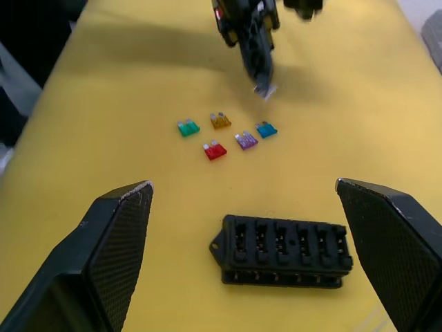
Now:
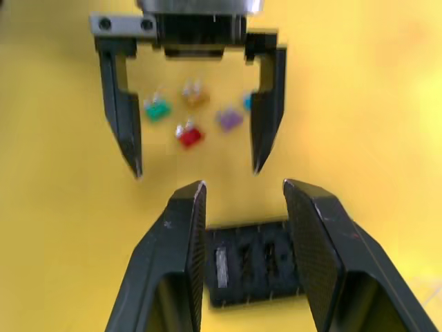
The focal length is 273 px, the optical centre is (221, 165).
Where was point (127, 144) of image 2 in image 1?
moved
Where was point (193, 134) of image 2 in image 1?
moved
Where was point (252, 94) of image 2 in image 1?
moved
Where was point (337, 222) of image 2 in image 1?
on the gripper
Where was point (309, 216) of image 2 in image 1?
on the gripper
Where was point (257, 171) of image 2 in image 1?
moved
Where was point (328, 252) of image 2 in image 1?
on the gripper
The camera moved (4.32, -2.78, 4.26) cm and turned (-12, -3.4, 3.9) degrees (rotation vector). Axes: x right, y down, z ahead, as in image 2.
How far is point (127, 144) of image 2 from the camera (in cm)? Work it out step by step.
In image 1: it moved, so can't triangulate
Depth by eye ≈ 15.1 cm
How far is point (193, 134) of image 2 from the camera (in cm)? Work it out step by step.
In image 1: it moved, so can't triangulate
Depth by eye ≈ 20.8 cm
